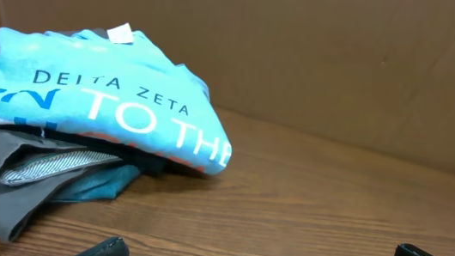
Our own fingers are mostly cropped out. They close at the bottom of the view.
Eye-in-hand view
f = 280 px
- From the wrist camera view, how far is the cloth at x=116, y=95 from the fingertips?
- 24.5 centimeters.
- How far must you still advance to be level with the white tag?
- 29.5 centimeters.
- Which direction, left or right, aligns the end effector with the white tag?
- Left.
